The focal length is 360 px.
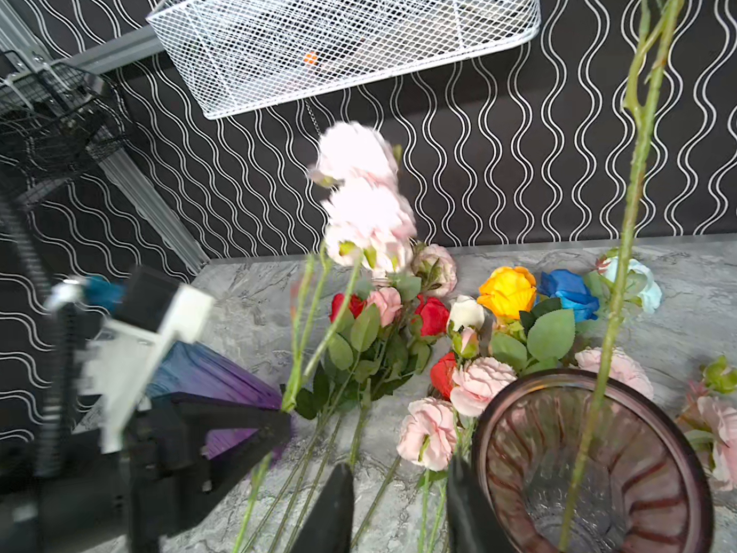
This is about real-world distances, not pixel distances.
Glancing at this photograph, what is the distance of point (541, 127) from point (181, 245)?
0.778m

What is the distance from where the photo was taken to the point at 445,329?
0.477 meters

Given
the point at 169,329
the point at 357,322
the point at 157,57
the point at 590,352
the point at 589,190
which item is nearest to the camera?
the point at 169,329

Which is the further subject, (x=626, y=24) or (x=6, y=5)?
(x=6, y=5)

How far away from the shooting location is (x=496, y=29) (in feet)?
0.976

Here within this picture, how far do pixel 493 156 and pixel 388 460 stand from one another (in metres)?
0.411

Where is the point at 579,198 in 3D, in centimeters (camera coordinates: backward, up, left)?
(-50.7, 10.9, -31.7)

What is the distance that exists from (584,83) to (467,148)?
0.163 metres

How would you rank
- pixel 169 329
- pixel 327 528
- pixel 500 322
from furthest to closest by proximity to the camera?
pixel 500 322 → pixel 169 329 → pixel 327 528

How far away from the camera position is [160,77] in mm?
612

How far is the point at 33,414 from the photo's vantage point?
637 millimetres

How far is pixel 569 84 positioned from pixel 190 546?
677mm

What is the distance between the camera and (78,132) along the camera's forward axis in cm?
57.4

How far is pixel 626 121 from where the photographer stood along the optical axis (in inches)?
16.69

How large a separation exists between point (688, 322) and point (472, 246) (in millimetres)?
316

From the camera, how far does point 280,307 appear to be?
2.157 feet

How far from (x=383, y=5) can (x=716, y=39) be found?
35.8cm

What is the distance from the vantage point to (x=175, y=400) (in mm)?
228

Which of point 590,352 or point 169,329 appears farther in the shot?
point 590,352

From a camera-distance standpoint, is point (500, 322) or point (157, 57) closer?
point (500, 322)

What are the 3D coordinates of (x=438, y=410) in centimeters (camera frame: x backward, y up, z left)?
(-36.2, -12.8, -7.3)

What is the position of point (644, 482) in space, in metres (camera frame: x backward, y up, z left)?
(-0.161, -0.093, -0.133)

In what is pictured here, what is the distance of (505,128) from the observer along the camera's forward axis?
48.2cm
